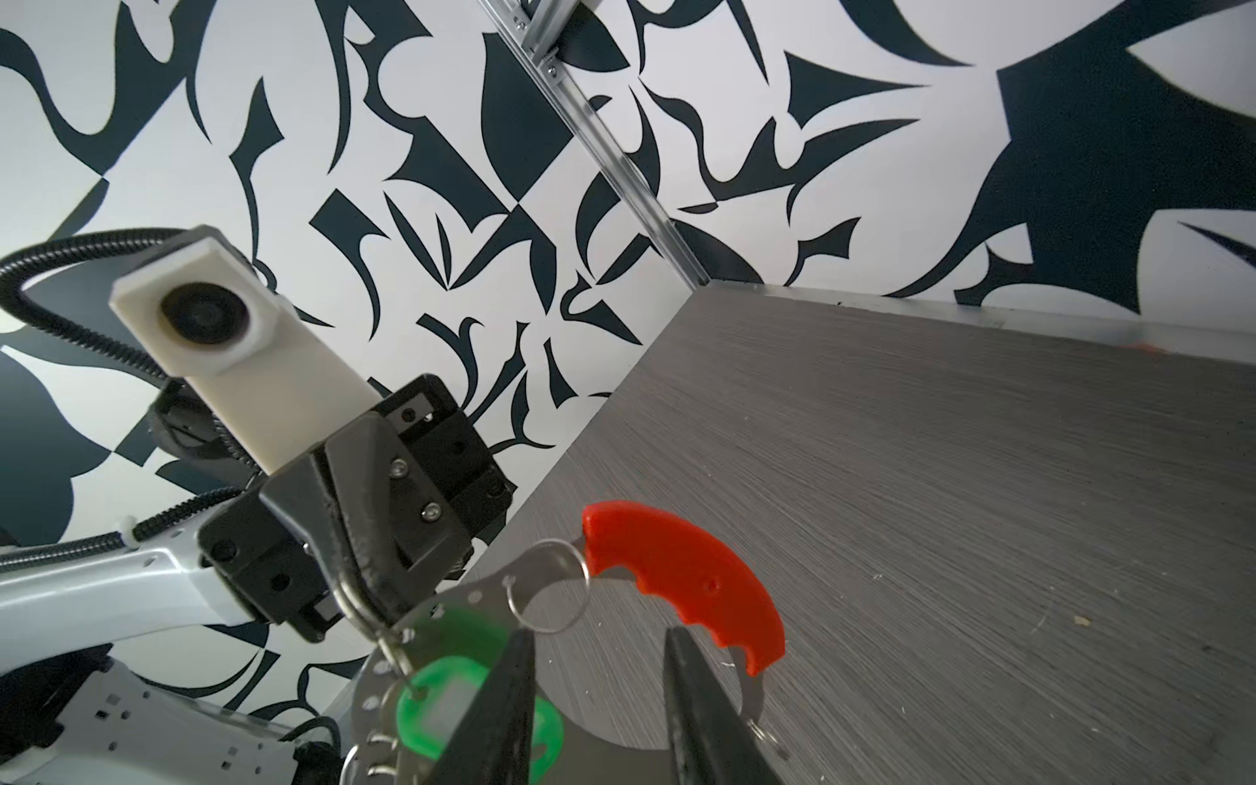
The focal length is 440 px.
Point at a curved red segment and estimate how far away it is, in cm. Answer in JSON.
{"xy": [680, 577], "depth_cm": 11.8}
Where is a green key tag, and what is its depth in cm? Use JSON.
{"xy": [435, 721], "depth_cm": 10.2}
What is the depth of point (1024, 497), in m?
0.281
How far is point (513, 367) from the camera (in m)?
0.708
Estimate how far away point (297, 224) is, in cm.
55.8
